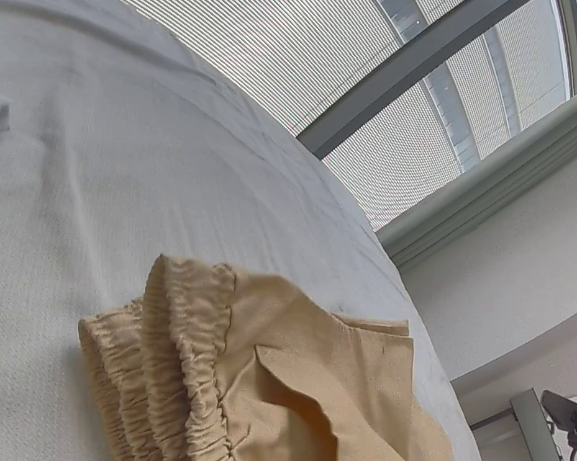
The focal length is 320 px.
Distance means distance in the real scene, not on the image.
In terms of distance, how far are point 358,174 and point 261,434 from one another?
1639mm

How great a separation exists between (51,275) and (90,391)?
0.063 metres

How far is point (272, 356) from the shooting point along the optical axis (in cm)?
18.0

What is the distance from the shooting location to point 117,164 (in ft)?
0.776

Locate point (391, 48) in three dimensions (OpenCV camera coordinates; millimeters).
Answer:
(463, -799, 1385)

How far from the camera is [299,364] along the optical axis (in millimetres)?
204

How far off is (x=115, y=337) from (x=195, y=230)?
0.534 feet

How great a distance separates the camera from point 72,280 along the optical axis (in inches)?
5.47

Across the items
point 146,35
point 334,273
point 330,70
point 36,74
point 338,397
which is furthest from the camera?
point 330,70

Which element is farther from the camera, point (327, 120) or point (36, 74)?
point (327, 120)

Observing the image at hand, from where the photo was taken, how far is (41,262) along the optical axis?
130mm

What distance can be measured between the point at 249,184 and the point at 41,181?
0.295 meters

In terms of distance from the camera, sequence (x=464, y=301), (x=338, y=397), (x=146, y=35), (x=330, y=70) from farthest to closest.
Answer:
(x=464, y=301) → (x=330, y=70) → (x=146, y=35) → (x=338, y=397)

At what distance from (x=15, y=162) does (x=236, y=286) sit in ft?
0.523

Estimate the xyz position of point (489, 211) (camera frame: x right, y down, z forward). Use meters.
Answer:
(1.231, -0.168, 1.921)

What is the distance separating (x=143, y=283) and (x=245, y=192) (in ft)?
0.822

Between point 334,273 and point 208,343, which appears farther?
point 334,273

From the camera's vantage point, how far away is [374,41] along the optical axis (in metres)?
1.340

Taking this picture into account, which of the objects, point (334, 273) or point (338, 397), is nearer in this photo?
point (338, 397)

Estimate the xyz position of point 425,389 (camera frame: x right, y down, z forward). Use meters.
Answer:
(0.270, 0.280, 0.549)

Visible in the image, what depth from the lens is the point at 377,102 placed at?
4.659 ft

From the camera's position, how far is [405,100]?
4.795 ft

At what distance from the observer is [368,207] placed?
1837mm
